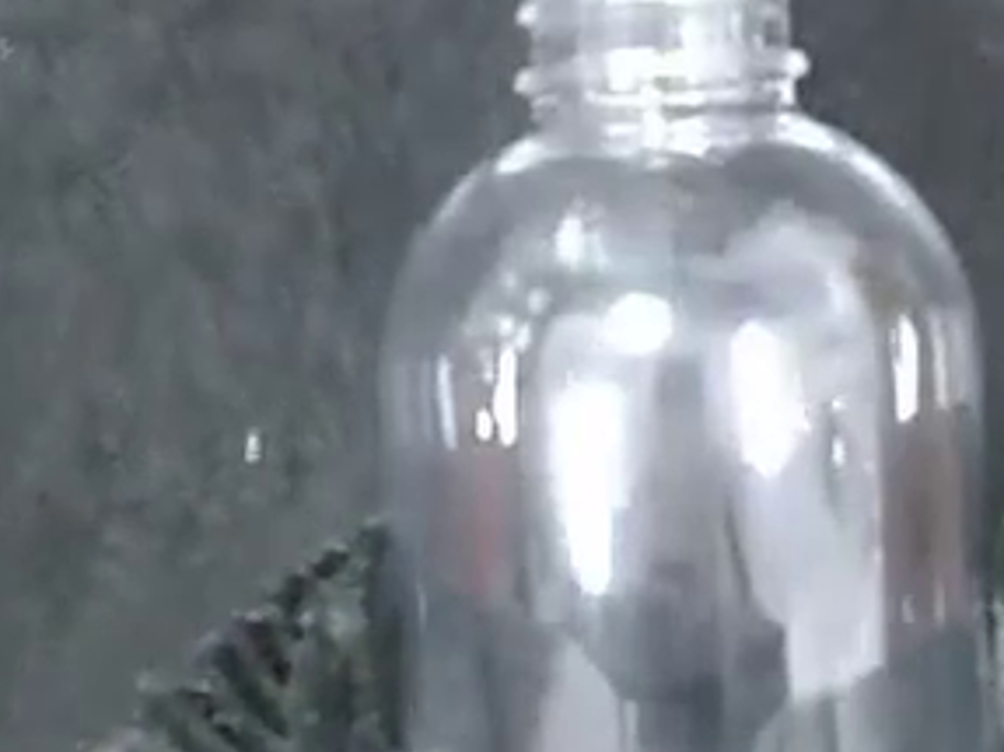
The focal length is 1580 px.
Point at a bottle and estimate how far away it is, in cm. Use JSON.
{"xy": [680, 372], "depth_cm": 10.7}
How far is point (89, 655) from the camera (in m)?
0.139
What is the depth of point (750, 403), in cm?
10.7
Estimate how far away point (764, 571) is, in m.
0.109
